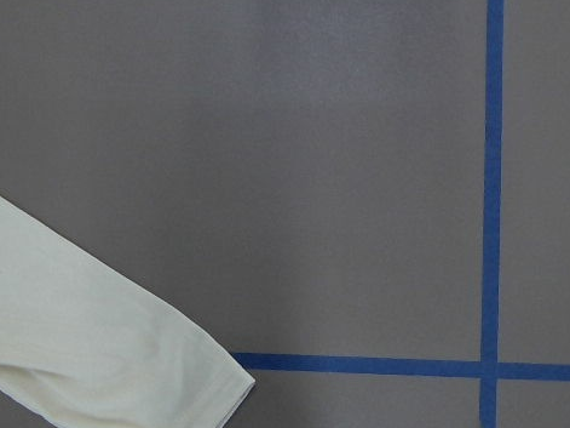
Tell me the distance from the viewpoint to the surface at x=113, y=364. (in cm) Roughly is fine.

About 35 cm.

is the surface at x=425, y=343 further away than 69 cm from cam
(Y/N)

N

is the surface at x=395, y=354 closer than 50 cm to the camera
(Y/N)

Y

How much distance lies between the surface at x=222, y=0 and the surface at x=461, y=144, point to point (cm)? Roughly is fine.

Looks like 17 cm.

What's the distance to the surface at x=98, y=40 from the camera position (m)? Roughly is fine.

Maybe 0.36 m.

